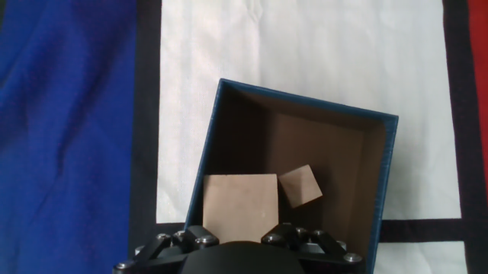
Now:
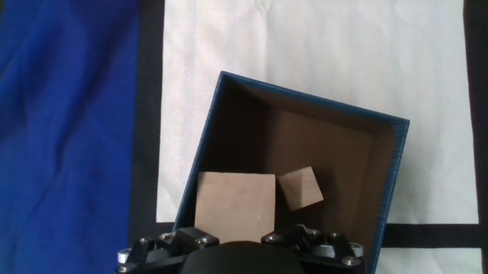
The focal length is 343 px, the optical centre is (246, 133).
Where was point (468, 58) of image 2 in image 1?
[449, 62]
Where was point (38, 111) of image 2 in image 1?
[38, 117]
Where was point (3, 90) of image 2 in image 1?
[4, 97]
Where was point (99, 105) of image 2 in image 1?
[98, 110]
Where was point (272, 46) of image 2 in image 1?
[265, 52]
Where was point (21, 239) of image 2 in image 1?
[22, 242]
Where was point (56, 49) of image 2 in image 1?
[56, 56]
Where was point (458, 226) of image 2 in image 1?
[443, 220]
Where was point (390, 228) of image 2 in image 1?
[380, 224]
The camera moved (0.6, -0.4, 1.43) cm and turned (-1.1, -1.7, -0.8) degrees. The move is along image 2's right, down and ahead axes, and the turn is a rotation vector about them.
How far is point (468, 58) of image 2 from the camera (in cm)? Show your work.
Match in image 1: (449, 62)
Lens distortion: small
Without the rotation = (449, 62) rotated by (1.1, 1.7, 0.8) degrees = (465, 57)
Parallax in x = 465 − 468 = -3 px, too small to triangulate
Depth ≈ 33.2 cm
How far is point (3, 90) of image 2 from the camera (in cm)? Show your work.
Match in image 1: (4, 97)
Lens distortion: small
Without the rotation = (4, 97) rotated by (1.1, 1.7, 0.8) degrees = (19, 88)
Parallax in x = 19 − 3 = 16 px
Pixels from centre = 19 − 246 = -227 px
Depth = (focal length × move right − pixels from centre × move ahead) / parallax = (343 × 0.6 − (-227) × 1.43) / 16 = (205.8 − (-324.61)) / 16 = 530.41 / 16 = 33.2 cm
